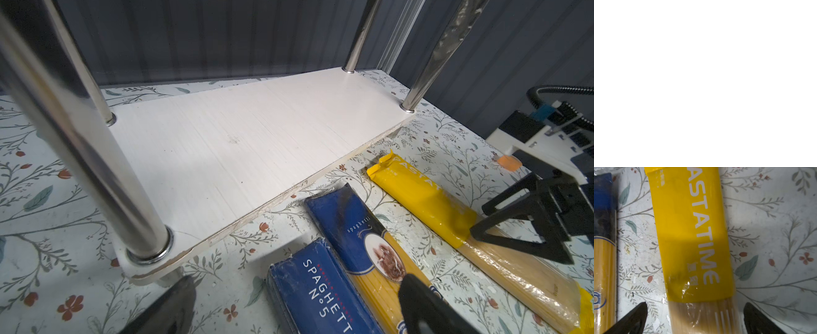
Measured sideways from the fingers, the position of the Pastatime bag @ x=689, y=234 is 0.2 inches left.
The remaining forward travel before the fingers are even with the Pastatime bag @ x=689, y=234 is 1.3 inches.
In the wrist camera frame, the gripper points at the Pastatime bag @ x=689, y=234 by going up.
